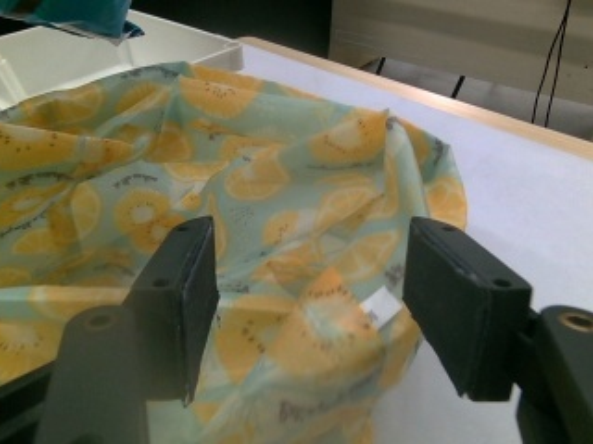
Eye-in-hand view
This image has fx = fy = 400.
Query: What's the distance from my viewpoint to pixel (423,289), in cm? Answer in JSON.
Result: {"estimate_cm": 9.3}
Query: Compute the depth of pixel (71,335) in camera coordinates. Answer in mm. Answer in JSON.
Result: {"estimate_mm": 62}
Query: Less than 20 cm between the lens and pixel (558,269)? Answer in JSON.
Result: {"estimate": false}
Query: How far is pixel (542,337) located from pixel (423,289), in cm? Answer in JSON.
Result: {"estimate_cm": 2.8}
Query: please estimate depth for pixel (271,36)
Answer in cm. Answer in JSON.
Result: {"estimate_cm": 122.5}
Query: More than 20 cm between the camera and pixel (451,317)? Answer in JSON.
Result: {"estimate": false}
